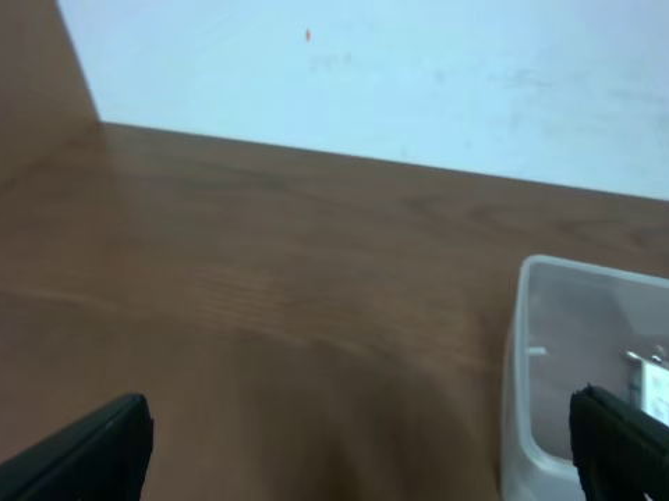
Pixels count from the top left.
To be in line with the container at (x=598, y=312), the fingertips should slide 0.200 meters to the right.
In the gripper's forward direction, the gap from the tips to the container at (x=598, y=312) measures 0.270 meters.
